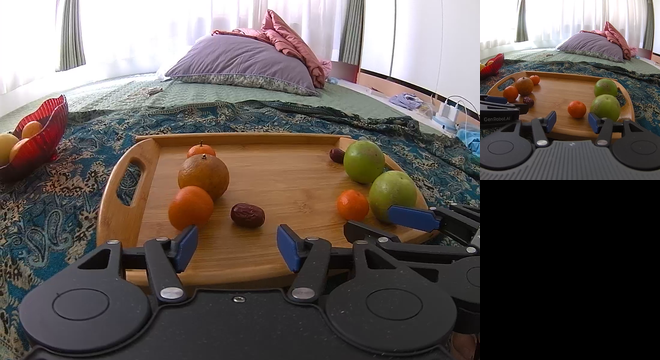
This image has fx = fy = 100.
Tell me how far it is between the wooden tray near <560, 128> and point <578, 52>.
1) 91 centimeters
2) 180 centimeters
Answer:
1
What's the spatial distance between point <646, 16> and the brown date near <528, 101>?
1) 806 centimeters
2) 205 centimeters
3) 104 centimeters
4) 407 centimeters
Answer:
2
Is the wooden tray near <560, 128> nearer the camera than the brown date near <528, 101>, or is it the reverse?
1) the wooden tray
2) the brown date
Answer:
1
How far is point <646, 16> from me, looking through this camera?
1) 103 centimeters
2) 169 centimeters
Answer:
1
What is the distance between the camera and point <550, 52>?
1) 169 centimeters
2) 107 centimeters
Answer:
2
I'm wondering how far point <550, 52> is from point <548, 80>.
1) 83 centimeters
2) 173 centimeters
3) 19 centimeters
4) 40 centimeters
Answer:
1
